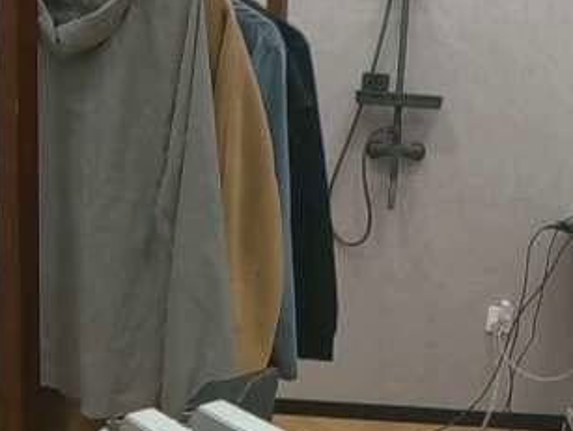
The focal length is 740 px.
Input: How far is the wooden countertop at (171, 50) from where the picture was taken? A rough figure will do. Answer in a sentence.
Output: I can't tell, because I don't see any wooden countertop.
